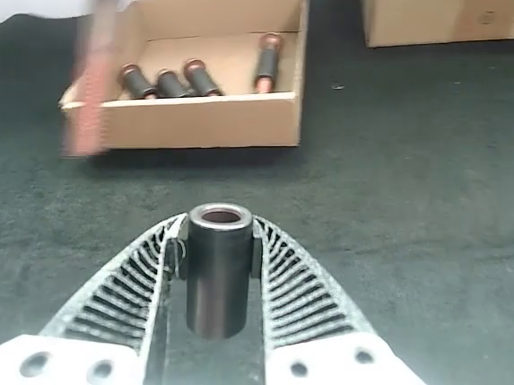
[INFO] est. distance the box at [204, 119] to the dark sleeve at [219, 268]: 6 inches
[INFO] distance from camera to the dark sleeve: 5 inches
